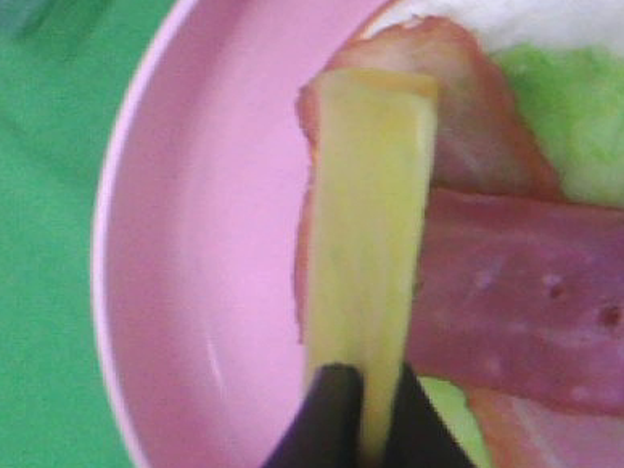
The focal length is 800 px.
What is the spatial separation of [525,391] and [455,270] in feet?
0.10

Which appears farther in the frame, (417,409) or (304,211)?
(304,211)

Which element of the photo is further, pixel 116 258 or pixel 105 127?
pixel 105 127

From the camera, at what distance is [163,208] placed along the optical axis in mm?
194

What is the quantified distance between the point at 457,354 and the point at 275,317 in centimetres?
5.3

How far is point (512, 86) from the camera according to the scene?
0.524 ft

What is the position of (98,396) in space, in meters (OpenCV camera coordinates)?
(-0.060, 0.046, 0.234)

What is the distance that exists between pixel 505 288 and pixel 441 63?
0.155ft

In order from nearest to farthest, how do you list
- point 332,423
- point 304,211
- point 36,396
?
point 332,423 < point 304,211 < point 36,396

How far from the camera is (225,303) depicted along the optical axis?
20.3 centimetres

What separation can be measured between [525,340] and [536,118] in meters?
0.04

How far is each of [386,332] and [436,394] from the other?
68 millimetres

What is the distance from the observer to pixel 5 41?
21.1 cm

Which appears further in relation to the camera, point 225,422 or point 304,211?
point 225,422

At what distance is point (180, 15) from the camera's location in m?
0.17

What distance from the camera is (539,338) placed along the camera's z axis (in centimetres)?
16.3

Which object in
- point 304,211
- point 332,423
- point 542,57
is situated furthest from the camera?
point 304,211

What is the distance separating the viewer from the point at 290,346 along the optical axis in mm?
203

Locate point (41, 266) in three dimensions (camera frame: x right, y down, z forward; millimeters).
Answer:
(-74, 9, 228)

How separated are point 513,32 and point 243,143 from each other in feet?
0.22

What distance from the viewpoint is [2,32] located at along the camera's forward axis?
210mm

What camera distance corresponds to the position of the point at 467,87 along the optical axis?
15.9 centimetres

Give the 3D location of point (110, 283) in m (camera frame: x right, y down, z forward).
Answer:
(-0.046, 0.011, 0.190)
